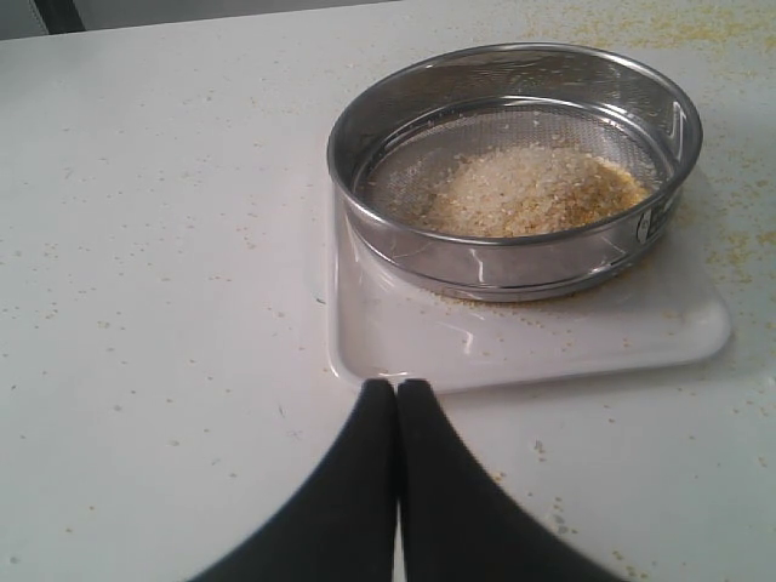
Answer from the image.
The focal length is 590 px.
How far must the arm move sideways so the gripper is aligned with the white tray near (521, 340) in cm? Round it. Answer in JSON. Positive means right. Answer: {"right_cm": 7}
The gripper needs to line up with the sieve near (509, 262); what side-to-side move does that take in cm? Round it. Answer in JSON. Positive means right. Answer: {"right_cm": 6}
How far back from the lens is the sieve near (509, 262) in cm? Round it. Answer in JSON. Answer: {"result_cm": 28}
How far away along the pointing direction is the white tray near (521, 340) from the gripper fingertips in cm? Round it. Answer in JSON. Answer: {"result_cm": 17}
